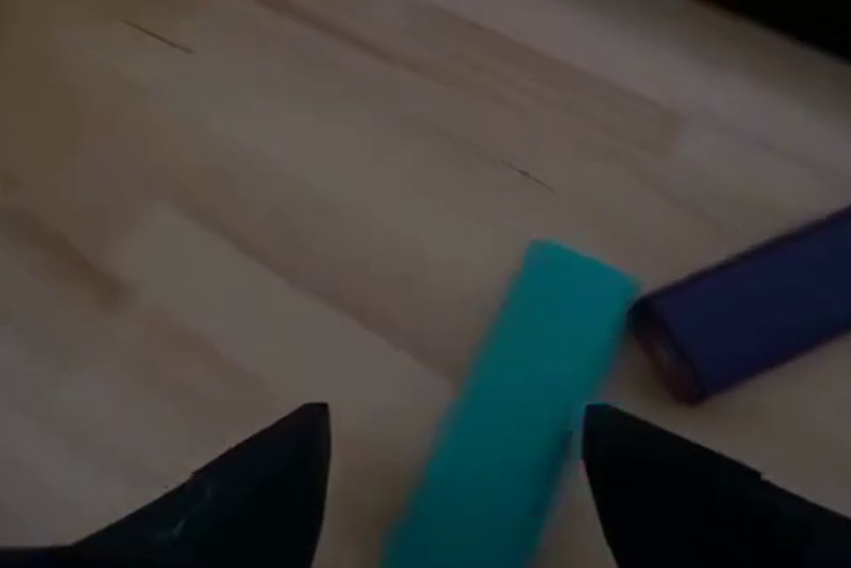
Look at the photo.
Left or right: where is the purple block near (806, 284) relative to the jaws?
right

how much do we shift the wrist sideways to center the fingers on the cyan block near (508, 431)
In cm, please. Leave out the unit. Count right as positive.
1.0

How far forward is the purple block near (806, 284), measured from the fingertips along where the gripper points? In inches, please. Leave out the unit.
0.9

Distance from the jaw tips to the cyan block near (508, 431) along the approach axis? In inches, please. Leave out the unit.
0.3

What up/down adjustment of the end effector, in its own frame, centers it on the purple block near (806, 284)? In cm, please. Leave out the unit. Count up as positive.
2.1

